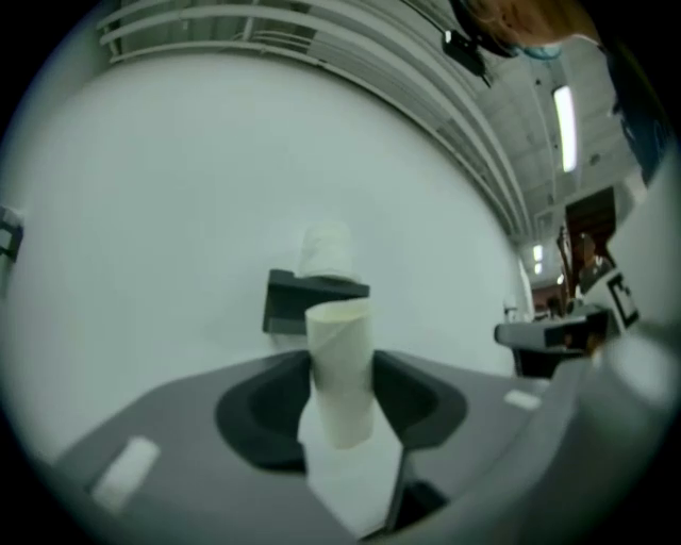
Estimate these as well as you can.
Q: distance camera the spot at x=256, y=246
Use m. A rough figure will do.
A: Roughly 0.28 m.
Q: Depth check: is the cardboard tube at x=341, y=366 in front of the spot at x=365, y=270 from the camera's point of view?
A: Yes.
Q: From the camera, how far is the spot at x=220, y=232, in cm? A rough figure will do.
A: Roughly 26 cm.
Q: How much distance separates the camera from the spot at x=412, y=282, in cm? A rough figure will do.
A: Roughly 46 cm.
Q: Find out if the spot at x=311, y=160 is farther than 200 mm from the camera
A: Yes.
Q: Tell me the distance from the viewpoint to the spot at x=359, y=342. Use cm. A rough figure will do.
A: Roughly 9 cm.
